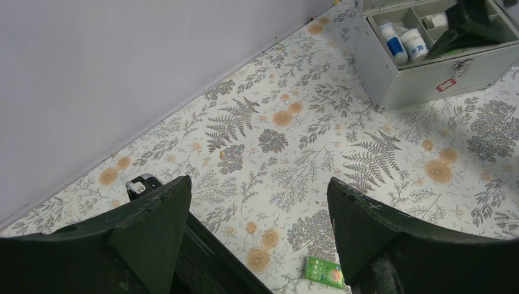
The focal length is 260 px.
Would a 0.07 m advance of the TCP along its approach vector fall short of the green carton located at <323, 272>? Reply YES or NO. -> NO.
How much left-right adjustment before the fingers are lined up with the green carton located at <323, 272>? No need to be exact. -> Maybe 10 cm to the right.
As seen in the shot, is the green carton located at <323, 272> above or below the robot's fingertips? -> In the shot, the green carton located at <323, 272> is below the robot's fingertips.
